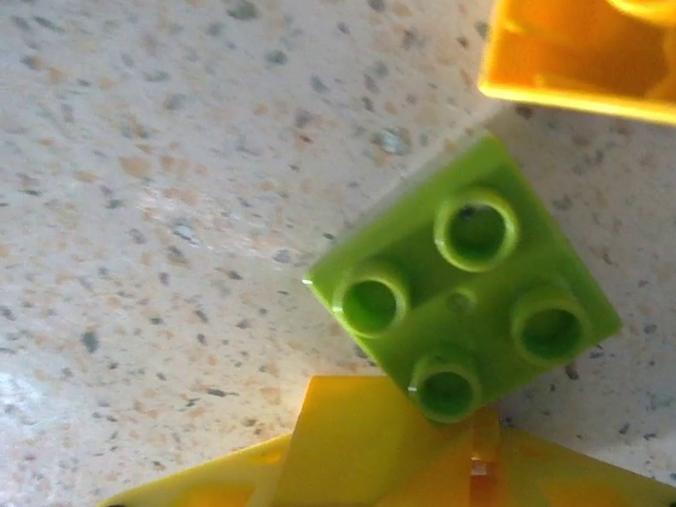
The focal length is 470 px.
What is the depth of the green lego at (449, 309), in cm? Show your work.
Actual size ~ 3.0 cm
Edges: (379, 364), (556, 227)
Size in pixels = sqrt((556 - 379)**2 + (364 - 227)**2) = 224 px
Depth = focal length * actual size / size in pixels = 470 * 3.0 / 224 = 6.3 cm
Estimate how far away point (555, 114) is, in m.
0.07
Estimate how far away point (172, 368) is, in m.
0.10
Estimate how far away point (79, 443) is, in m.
0.11
